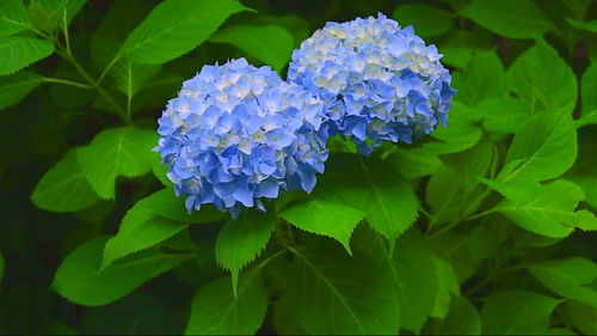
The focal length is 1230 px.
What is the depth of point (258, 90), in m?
0.989
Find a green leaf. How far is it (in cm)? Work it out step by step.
Pixel: (108, 280)
Edge pixels: (53, 282), (183, 260)
Size in the image = √((183 − 53)² + (282 − 260)²) = 132 px
Real size ≈ 12.5 cm
Distance from the camera = focal length × real size ÷ size in the image = 1230 × 12.5 ÷ 132 = 116.5 cm
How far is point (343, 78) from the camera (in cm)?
102.5
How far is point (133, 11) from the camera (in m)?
1.268
